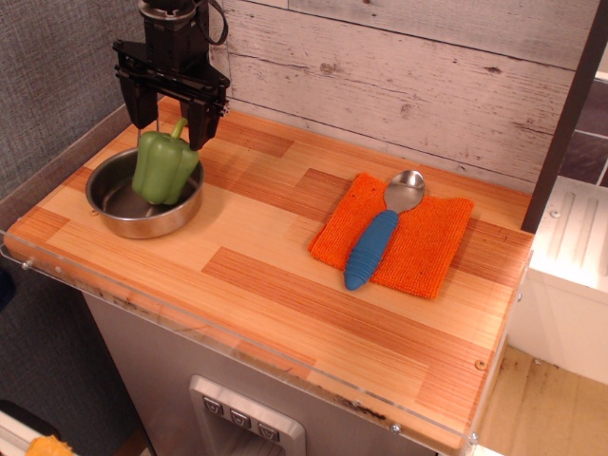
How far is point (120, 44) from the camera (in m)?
0.454
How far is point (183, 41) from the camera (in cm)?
42.3
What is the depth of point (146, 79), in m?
0.458
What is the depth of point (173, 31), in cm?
41.0
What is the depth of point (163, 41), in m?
0.419
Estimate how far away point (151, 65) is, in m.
0.438
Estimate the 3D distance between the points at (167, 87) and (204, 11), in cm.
6.5
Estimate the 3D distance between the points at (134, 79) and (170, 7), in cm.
7.7
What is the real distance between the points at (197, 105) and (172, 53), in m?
0.041
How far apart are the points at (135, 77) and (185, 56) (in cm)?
5.0
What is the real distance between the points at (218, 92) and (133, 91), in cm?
7.4
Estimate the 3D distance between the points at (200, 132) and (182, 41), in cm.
7.0
